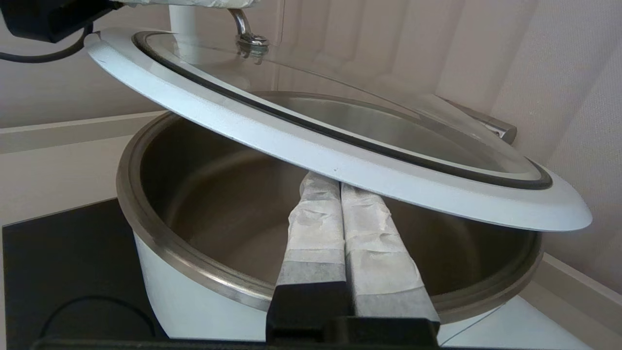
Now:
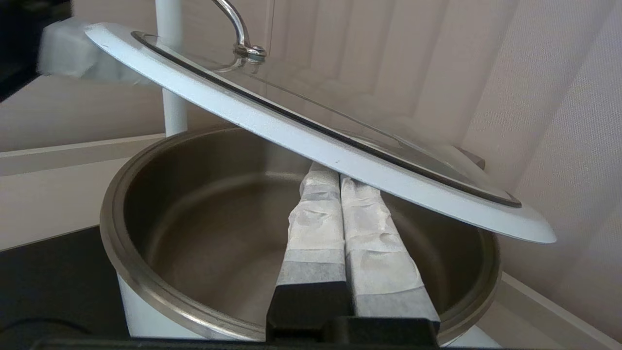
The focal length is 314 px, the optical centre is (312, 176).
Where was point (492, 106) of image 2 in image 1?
[526, 69]
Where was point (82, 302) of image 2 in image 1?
[100, 271]
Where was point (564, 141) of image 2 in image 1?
[610, 103]
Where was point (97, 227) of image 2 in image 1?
[114, 199]
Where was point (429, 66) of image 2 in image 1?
[456, 28]
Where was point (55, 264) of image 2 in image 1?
[72, 235]
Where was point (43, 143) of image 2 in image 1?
[57, 119]
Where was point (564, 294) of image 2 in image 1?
[602, 269]
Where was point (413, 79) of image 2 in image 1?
[438, 44]
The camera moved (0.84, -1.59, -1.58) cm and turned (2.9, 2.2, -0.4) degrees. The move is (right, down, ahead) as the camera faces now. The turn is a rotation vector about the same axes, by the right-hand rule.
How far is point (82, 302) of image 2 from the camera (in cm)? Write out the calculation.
Same point in image 1: (100, 271)
Lens distortion: small
Without the rotation = (100, 271) rotated by (-2.9, -2.2, 0.4) degrees = (77, 290)
Disparity in y = 290 - 302 = -12 px
Pixels from centre = 290 - 176 = 114 px
Depth = (focal length * move down - pixels from centre * move ahead) / disparity = (314 * (-1.59) - 114 * (-1.58)) / (-12) = (-499.26 - (-180.12)) / (-12) = -319.14 / (-12) = 26.6 cm
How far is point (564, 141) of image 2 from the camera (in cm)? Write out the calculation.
Same point in image 1: (610, 103)
Lens distortion: small
Without the rotation = (610, 103) rotated by (-2.9, -2.2, 0.4) degrees = (586, 124)
Disparity in x = 586 - 564 = 22 px
Pixels from centre = 586 - 312 = 274 px
Depth = (focal length * move right - pixels from centre * move ahead) / disparity = (314 * 0.84 - 274 * (-1.58)) / 22 = (263.76 - (-432.92)) / 22 = 696.68 / 22 = 31.7 cm
